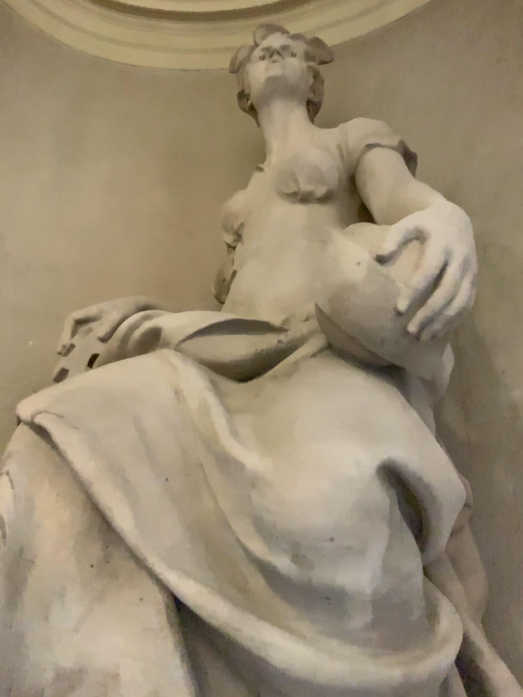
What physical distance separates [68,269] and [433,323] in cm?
210

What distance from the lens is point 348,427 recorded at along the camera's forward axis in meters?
1.14

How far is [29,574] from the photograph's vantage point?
3.44ft

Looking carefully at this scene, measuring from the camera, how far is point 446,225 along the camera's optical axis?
1.27 meters

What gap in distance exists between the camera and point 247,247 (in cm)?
209

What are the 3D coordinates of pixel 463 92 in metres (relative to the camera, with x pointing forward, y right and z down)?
(2.72, 0.93, -1.18)

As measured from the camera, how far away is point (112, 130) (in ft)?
10.8

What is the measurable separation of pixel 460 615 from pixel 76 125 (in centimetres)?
300

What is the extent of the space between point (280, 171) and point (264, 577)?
4.96ft

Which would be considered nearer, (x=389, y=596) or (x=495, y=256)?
(x=389, y=596)

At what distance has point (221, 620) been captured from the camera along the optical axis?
1044 millimetres

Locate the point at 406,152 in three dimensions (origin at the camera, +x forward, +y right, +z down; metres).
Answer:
(2.19, 0.54, -0.73)

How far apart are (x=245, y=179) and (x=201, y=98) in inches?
26.8

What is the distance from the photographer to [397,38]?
10.3 ft

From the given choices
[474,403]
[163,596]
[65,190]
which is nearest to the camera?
[163,596]

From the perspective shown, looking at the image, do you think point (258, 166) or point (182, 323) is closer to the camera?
point (182, 323)

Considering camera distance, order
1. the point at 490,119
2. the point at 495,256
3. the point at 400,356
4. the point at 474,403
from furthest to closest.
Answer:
the point at 490,119, the point at 495,256, the point at 474,403, the point at 400,356

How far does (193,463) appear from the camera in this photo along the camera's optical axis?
1.29m

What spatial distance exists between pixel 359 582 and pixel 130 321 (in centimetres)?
99

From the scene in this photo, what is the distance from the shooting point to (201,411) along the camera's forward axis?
129 centimetres

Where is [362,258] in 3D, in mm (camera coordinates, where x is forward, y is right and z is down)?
(1255, 214, -189)

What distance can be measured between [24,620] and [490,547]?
4.94ft

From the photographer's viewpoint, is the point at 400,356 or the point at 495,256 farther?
the point at 495,256
